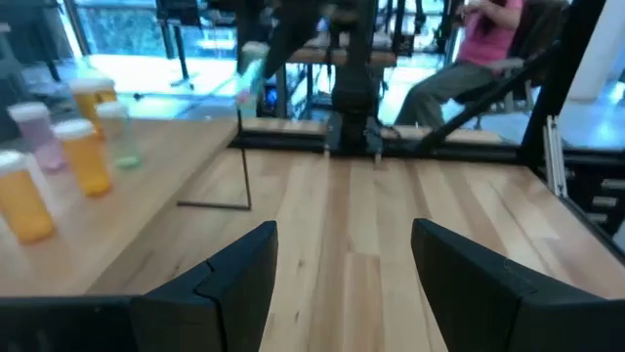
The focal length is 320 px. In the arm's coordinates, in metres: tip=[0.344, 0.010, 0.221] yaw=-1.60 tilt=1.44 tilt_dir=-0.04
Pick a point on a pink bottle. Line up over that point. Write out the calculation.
Pink bottle: at (29, 113)
Spot straight below the gripper: below the picture
Gap right in the picture ≈ -0.270 m
Gap up in the picture ≈ 0.192 m
Picture right, in the arm's axes = (cos(yaw), sin(yaw)) = (cos(-1.60), sin(-1.60)) = (-0.029, -1.000)
Picture up, in the arm's axes = (-sin(yaw), cos(yaw)) = (1.000, -0.029)
Move = gap right × picture right + gap up × picture up = -0.270 × (-0.029, -1.000) + 0.192 × (1.000, -0.029) = (0.200, 0.264) m
New position = tip + move = (0.344, 0.010) + (0.200, 0.264) = (0.544, 0.274) m
Distance to move = √(0.200² + 0.264²) = 0.331 m
Lined up before moving (within 0.02 m)? 0.331 ≥ 0.02, so no
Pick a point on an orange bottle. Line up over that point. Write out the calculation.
Orange bottle: at (74, 131)
Spot straight below the gripper: below the picture
Gap right in the picture ≈ -0.197 m
Gap up in the picture ≈ 0.145 m
Picture right, in the arm's axes = (cos(yaw), sin(yaw)) = (cos(-1.60), sin(-1.60)) = (-0.029, -1.000)
Picture up, in the arm's axes = (-sin(yaw), cos(yaw)) = (1.000, -0.029)
Move = gap right × picture right + gap up × picture up = -0.197 × (-0.029, -1.000) + 0.145 × (1.000, -0.029) = (0.151, 0.193) m
New position = tip + move = (0.344, 0.010) + (0.151, 0.193) = (0.495, 0.203) m
Distance to move = √(0.151² + 0.193²) = 0.245 m
Lined up before moving (within 0.02 m)? 0.245 ≥ 0.02, so no
